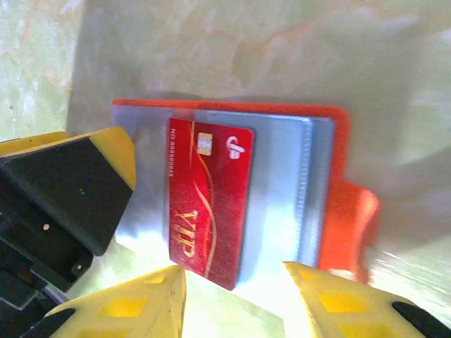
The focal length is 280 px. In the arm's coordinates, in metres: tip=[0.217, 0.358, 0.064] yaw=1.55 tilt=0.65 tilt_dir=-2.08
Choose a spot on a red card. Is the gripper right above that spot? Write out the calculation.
Red card: at (208, 201)
Where the gripper would land: (282, 235)
Offset right in the image: about -0.039 m
Offset up in the image: about 0.012 m
Image right, in the arm's axes = (cos(yaw), sin(yaw)) = (cos(1.55), sin(1.55)) = (0.021, 1.000)
Image up, in the arm's axes = (-sin(yaw), cos(yaw)) = (-1.000, 0.021)
Move = offset right * image right + offset up * image up = -0.039 * (0.021, 1.000) + 0.012 * (-1.000, 0.021) = (-0.013, -0.039) m
Goal = tip + move = (0.217, 0.358) + (-0.013, -0.039) = (0.204, 0.319) m
Length of the move = sqrt((-0.013)^2 + (-0.039)^2) = 0.041 m
Lined up (within 0.02 m)? 0.041 >= 0.02, so no
